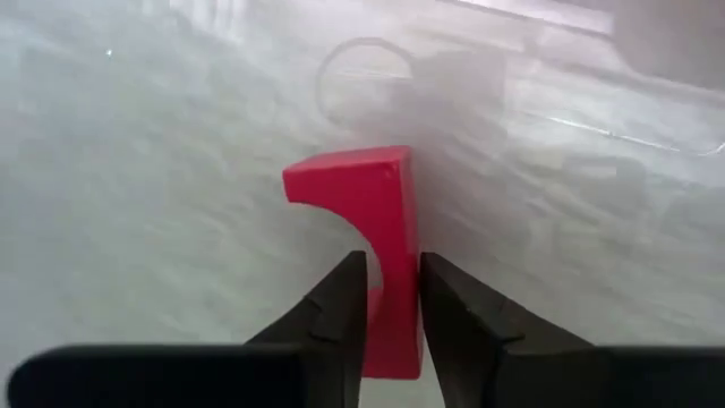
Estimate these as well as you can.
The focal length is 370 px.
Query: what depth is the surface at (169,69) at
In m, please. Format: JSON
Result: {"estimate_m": 0.128}
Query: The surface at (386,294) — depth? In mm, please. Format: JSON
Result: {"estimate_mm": 97}
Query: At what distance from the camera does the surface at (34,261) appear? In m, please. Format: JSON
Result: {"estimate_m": 0.168}
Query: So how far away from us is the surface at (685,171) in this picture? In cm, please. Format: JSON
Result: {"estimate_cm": 10.0}
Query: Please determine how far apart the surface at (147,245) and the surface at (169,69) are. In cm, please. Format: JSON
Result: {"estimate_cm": 7.1}
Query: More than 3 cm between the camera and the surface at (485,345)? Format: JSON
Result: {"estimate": true}
